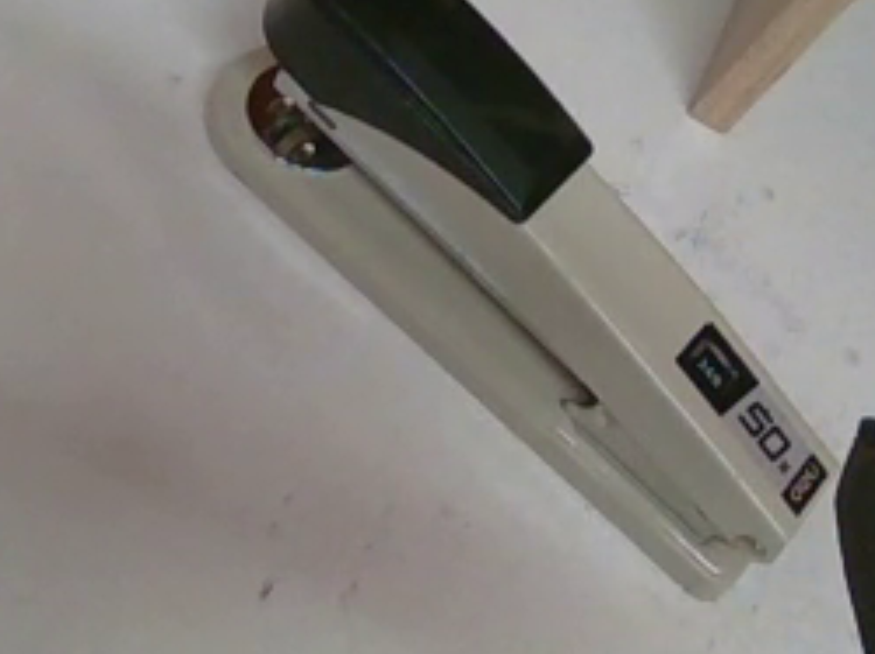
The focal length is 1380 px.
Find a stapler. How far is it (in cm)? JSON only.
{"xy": [390, 124], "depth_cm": 25.7}
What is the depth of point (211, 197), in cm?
28.9
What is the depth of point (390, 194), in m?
0.28
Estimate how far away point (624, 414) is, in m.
0.27
